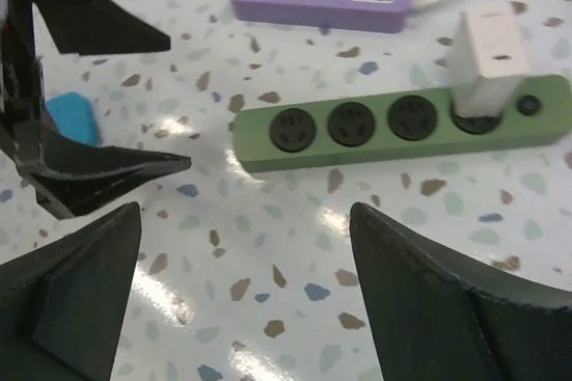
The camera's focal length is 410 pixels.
1. With y measured upward from the image's bottom edge, which of the charger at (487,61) or the green power strip comes first when sorting by y ascending?
the green power strip
2. After mirroring the image left-to-right, which would appear higher, the green power strip or the charger?
the charger
3. Annotating this image, I draw a line starting at the charger and ending at the gripper. Does it head left or right?
left
